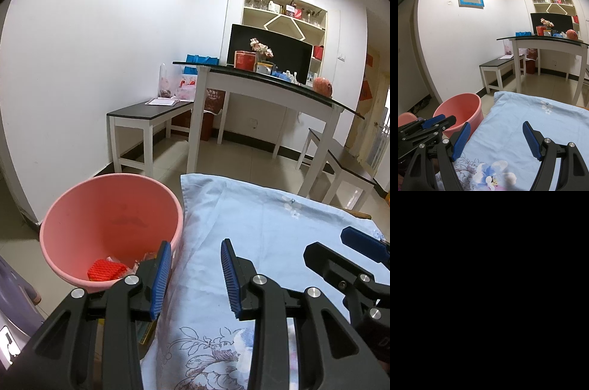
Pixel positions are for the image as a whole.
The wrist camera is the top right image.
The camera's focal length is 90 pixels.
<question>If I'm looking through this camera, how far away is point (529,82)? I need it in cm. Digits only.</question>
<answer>147.5</answer>
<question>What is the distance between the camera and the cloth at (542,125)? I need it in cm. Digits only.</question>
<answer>23.9</answer>
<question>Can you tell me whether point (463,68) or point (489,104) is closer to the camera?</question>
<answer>point (463,68)</answer>
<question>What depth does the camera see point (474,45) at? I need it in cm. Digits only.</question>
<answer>102.7</answer>
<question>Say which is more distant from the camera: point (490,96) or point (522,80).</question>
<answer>point (522,80)</answer>
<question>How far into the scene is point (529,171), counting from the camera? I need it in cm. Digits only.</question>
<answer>13.7</answer>
